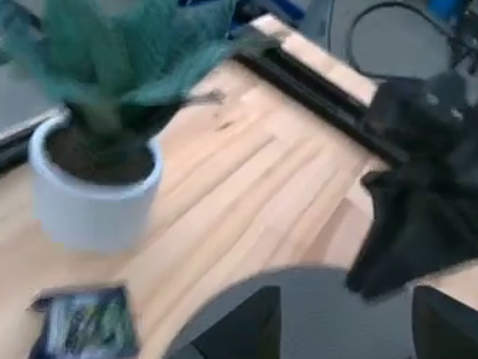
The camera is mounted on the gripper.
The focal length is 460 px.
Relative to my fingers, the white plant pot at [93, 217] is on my left.
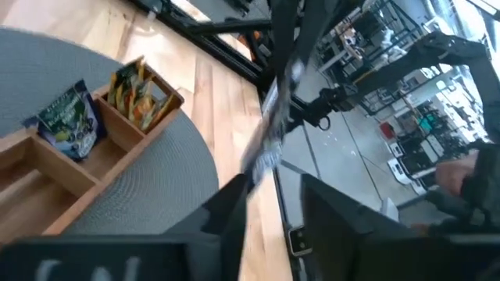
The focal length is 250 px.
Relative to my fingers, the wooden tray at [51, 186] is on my left.
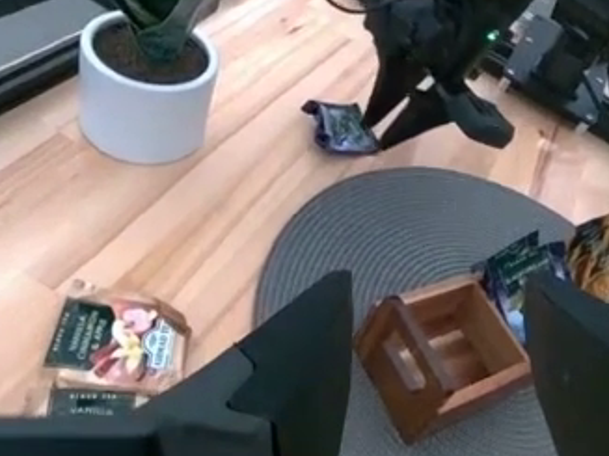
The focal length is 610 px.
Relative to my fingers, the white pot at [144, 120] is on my left.
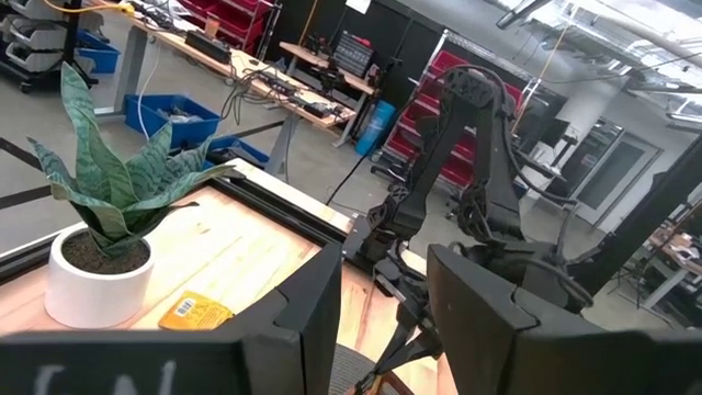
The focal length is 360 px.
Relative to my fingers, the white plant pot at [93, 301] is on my left.
